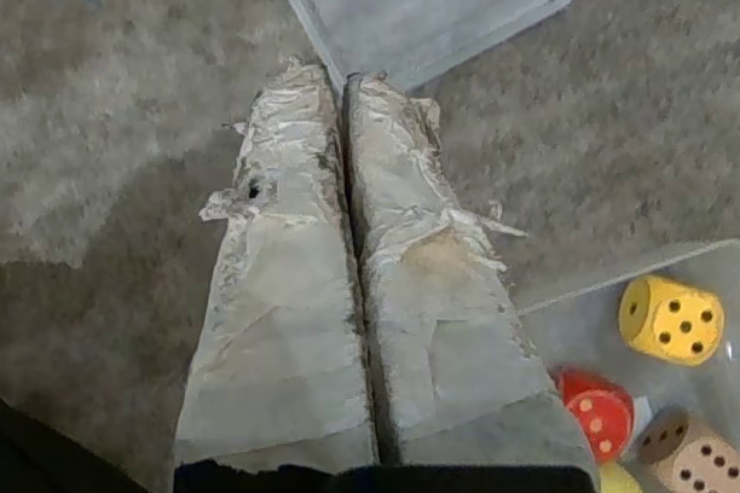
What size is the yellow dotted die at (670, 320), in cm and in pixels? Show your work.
Actual span ≈ 5.2 cm
Edge pixels: (658, 358), (683, 283)
Span in the image = sqrt((683 - 658)^2 + (358 - 283)^2) = 79 px
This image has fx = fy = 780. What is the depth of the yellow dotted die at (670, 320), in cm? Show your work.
Depth = focal length * actual span / span in the image = 780 * 5.2 / 79 = 51.3 cm
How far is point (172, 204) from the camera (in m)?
0.586
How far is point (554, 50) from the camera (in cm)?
57.1
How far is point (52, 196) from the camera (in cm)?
59.1
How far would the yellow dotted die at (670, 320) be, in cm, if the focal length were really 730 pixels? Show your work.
Depth = focal length * actual span / span in the image = 730 * 5.2 / 79 = 48.1 cm
